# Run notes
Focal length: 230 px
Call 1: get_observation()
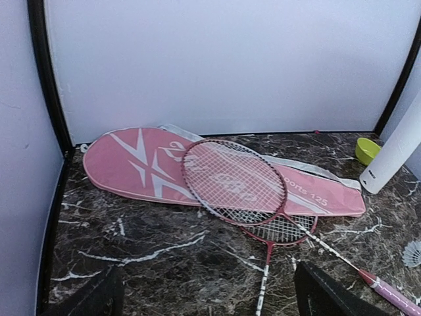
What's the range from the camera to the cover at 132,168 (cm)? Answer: roughly 47.7 centimetres
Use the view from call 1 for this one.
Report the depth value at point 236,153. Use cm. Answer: roughly 54.0 centimetres
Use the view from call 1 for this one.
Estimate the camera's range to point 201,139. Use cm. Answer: roughly 53.5 centimetres
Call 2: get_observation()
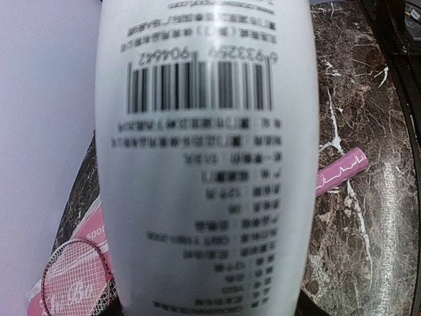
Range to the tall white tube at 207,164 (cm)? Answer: roughly 4.5 centimetres
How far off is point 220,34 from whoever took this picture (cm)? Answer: roughly 4.2 centimetres
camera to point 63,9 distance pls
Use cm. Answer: roughly 48.5 centimetres
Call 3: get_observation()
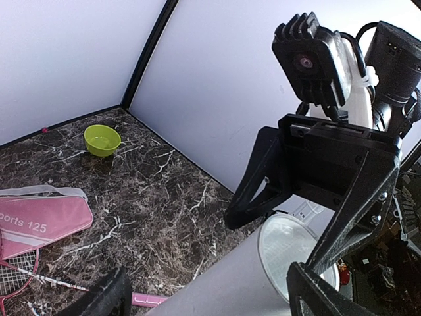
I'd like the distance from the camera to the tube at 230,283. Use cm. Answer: roughly 11.7 centimetres
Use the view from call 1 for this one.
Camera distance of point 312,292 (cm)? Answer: roughly 7.4 centimetres
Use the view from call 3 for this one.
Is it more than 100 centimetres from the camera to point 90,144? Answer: no
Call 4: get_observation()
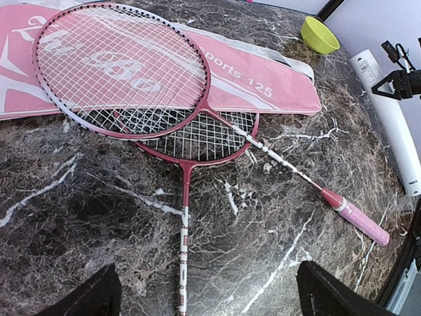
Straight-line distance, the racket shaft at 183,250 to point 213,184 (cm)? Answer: roughly 8.3 centimetres
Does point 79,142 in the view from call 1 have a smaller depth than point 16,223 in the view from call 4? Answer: no
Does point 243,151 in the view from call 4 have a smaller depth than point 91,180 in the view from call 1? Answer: yes
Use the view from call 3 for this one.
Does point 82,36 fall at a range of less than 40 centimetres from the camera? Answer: no
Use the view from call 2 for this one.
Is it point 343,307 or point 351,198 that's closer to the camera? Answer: point 343,307
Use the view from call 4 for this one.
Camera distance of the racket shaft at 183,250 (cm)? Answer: roughly 20.2 centimetres
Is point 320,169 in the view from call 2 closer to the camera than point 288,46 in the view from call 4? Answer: yes
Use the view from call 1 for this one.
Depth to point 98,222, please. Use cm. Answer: roughly 37.7 centimetres
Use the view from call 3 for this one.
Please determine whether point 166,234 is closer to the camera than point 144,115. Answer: yes
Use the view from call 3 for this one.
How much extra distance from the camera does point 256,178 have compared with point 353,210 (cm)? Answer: roughly 5.6 centimetres
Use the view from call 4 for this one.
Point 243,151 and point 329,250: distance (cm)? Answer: roughly 20.1 centimetres
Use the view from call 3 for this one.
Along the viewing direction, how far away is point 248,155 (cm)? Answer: roughly 81.4 centimetres
